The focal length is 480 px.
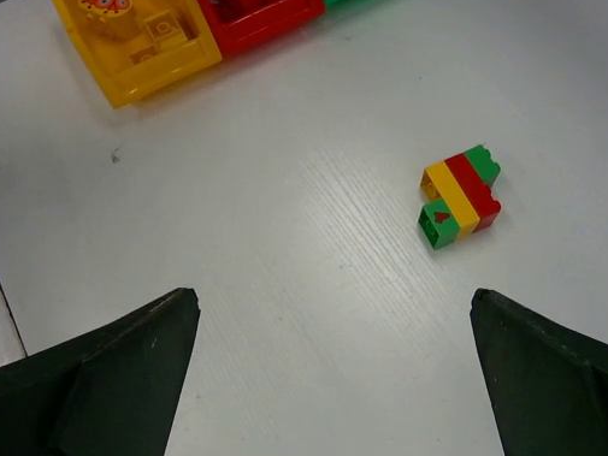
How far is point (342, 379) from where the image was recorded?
372 mm

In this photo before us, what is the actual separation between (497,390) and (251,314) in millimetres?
296

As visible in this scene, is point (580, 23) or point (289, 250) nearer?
point (289, 250)

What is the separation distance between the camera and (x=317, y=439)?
35.6 cm

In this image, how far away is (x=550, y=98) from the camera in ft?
1.515

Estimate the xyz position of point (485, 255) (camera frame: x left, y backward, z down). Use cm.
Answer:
(-15.8, -40.2, 2.4)

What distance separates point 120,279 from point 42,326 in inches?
2.92

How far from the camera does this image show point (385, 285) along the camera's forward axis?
0.400 metres

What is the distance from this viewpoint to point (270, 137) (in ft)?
1.546

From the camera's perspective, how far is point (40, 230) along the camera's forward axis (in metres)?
0.452

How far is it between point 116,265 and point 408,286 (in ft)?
0.847

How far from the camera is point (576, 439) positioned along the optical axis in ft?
0.265

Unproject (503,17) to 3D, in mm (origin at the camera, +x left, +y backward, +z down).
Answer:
(-221, -510, -233)

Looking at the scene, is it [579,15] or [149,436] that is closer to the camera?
[149,436]

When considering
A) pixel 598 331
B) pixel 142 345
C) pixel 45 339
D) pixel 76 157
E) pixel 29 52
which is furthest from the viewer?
pixel 29 52

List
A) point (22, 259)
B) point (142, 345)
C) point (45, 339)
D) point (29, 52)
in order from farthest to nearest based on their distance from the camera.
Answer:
point (29, 52) > point (22, 259) > point (45, 339) > point (142, 345)

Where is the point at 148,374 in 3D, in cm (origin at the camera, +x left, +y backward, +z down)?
(3.7, -11.5, 3.5)

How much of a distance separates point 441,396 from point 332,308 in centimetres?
11.0

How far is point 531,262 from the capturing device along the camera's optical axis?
396 mm

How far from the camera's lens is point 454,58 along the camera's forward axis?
492 millimetres

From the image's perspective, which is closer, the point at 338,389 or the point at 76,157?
the point at 338,389

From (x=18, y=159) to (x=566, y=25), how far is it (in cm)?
59.0

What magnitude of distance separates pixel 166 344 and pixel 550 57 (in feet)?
1.666
